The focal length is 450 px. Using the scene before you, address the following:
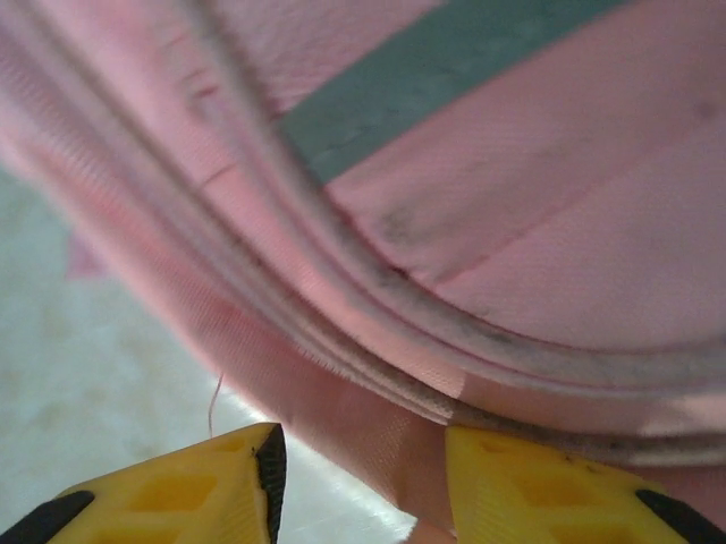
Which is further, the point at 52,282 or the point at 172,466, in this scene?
the point at 52,282

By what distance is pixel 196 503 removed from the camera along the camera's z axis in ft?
0.226

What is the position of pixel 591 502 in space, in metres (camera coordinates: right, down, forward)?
(0.034, 0.033, 0.065)

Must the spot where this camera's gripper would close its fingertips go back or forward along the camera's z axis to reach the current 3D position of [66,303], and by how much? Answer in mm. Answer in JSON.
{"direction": "forward", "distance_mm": 124}

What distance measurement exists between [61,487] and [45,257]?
0.367 feet

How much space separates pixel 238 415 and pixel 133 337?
0.213 ft

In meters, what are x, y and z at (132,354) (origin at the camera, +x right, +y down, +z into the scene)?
(-0.106, 0.035, 0.203)

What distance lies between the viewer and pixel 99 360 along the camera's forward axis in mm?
208

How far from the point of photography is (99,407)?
8.07 inches

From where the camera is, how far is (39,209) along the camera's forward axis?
23.0 centimetres

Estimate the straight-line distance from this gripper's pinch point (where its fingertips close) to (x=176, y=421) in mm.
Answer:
132

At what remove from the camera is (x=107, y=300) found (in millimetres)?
211

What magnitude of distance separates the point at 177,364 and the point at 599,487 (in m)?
0.174

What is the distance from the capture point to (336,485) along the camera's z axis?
170 mm

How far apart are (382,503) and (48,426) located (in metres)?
0.166

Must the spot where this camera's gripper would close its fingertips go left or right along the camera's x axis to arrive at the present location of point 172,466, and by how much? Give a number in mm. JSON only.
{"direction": "left", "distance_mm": 32}

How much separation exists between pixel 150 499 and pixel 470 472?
0.171 ft

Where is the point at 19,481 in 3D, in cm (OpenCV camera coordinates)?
(-16.5, 9.8, 21.2)

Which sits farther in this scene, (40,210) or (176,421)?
(40,210)

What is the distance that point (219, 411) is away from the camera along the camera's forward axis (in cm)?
18.8

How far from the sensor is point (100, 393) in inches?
8.09

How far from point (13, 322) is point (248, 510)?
22.4cm

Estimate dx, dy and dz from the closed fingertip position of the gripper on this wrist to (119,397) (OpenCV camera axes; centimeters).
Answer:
(-11.2, 2.0, 10.9)

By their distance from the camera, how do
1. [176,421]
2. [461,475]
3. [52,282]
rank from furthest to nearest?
[52,282] > [176,421] > [461,475]

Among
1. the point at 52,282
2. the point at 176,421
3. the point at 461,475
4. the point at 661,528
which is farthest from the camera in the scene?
the point at 52,282

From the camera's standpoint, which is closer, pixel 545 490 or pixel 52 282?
pixel 545 490

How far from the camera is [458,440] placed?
0.087 m
